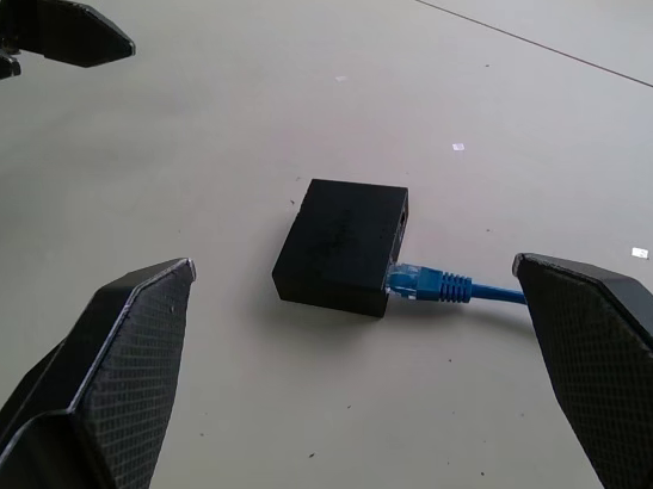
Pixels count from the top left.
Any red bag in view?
Nope
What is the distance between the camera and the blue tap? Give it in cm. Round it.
I can't find the blue tap in this picture.
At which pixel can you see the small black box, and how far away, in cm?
column 342, row 249, 19 cm
